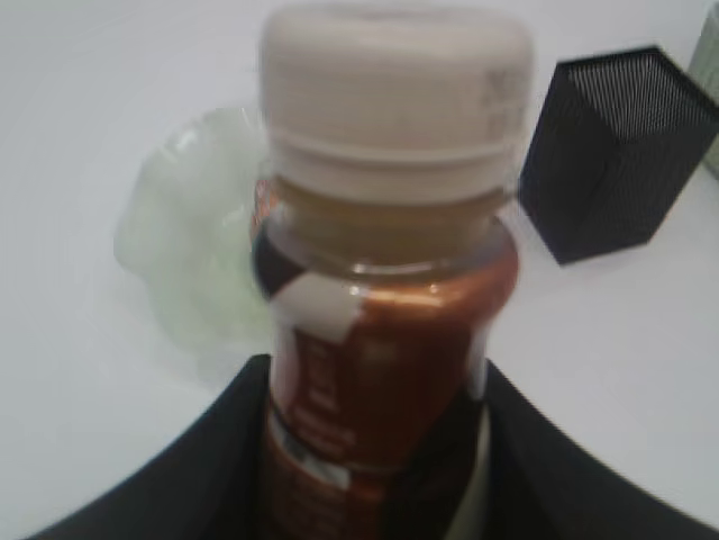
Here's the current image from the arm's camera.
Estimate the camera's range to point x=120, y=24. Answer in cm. Approx. 61.1 centimetres
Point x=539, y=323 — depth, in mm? Approx. 360 millimetres
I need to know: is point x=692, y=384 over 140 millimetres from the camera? Yes
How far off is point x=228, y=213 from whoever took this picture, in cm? Approx. 39.5 centimetres
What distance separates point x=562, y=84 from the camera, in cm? Approx. 33.8 centimetres
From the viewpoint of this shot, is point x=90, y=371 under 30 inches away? Yes
